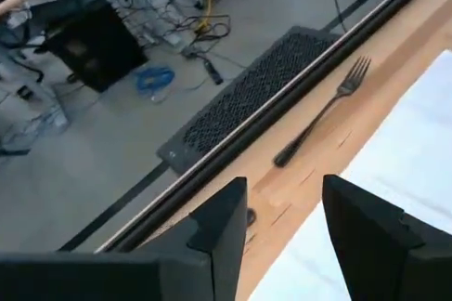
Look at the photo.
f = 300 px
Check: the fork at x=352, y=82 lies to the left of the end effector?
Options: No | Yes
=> No
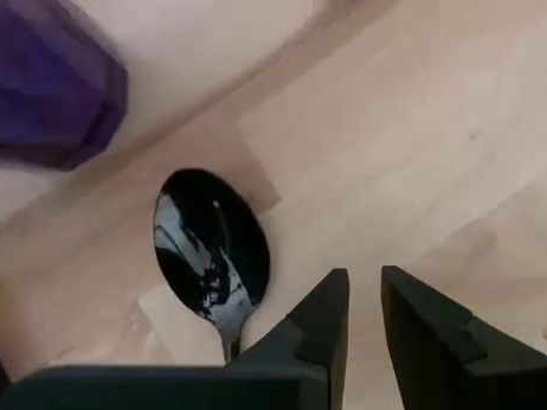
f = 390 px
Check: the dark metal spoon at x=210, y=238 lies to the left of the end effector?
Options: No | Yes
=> Yes
